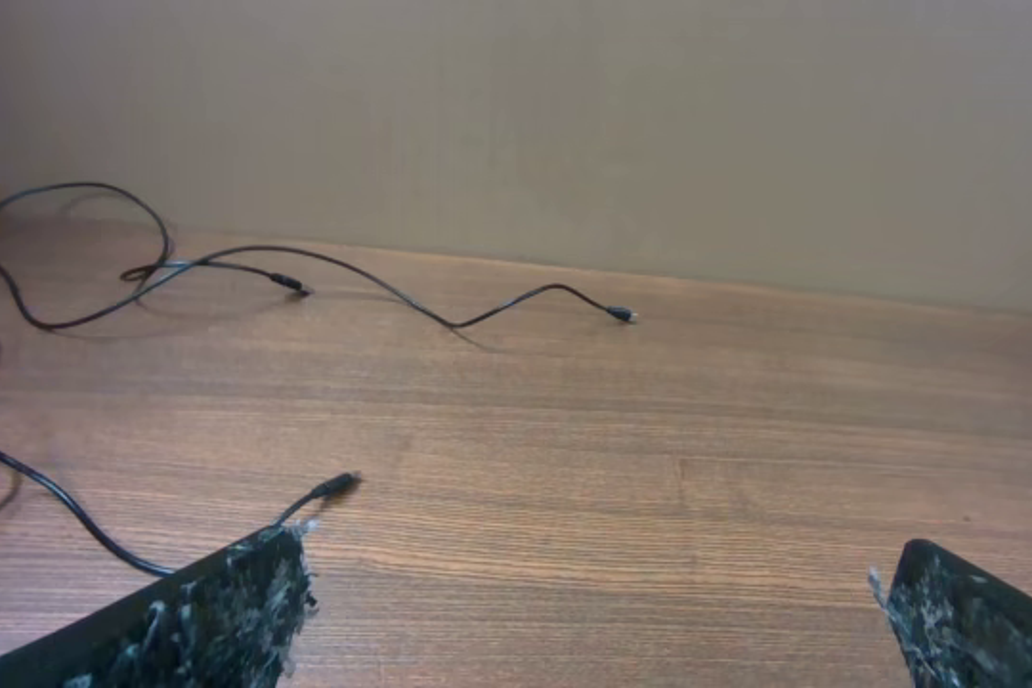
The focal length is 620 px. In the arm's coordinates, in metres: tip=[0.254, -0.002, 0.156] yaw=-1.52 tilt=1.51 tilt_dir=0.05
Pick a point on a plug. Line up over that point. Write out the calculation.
Plug: pixel (335, 486)
Spot straight below the gripper: below the picture
Offset right in the picture ≈ -0.128 m
Offset up in the picture ≈ 0.181 m
Picture right, in the arm's axes = (cos(yaw), sin(yaw)) = (cos(-1.52), sin(-1.52)) = (0.051, -0.999)
Picture up, in the arm's axes = (-sin(yaw), cos(yaw)) = (0.999, 0.051)
Move = offset right · picture right + offset up · picture up = -0.128 · (0.051, -0.999) + 0.181 · (0.999, 0.051) = (0.174, 0.137) m
New position = tip + move = (0.254, -0.002) + (0.174, 0.137) = (0.428, 0.135) m
Distance to move = √(0.174² + 0.137²) = 0.221 m
Lined up before the move (within 0.02 m)? 0.221 ≥ 0.02, so no
